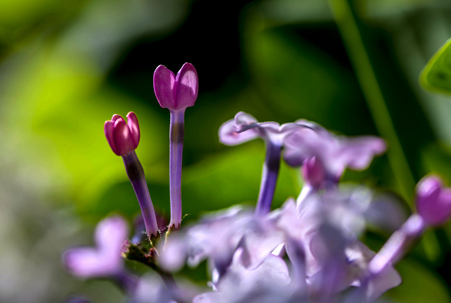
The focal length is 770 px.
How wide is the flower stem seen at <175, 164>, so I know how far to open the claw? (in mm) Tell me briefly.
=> Something like 1 millimetre.
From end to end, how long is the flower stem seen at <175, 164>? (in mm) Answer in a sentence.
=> I'd say 10 millimetres.
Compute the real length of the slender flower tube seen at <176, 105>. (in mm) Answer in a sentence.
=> It measures roughly 14 millimetres.
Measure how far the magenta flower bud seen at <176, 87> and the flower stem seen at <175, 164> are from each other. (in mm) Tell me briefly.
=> approx 7 millimetres
